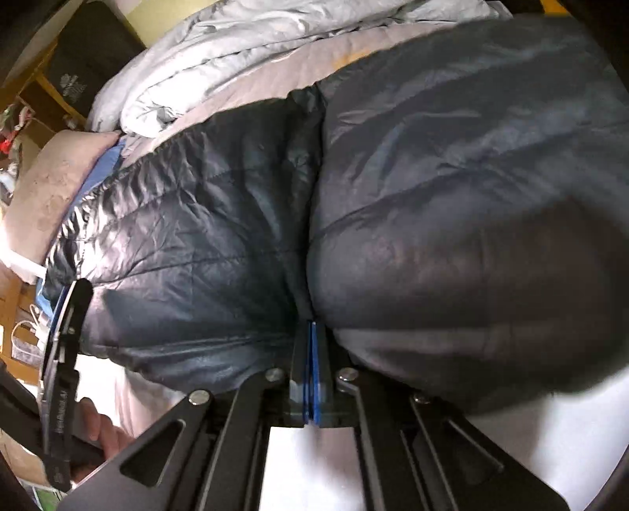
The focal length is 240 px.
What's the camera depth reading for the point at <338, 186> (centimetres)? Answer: About 10.1 cm
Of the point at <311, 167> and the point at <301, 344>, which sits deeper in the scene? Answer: The point at <311, 167>
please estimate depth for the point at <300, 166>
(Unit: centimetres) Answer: About 12.2 cm
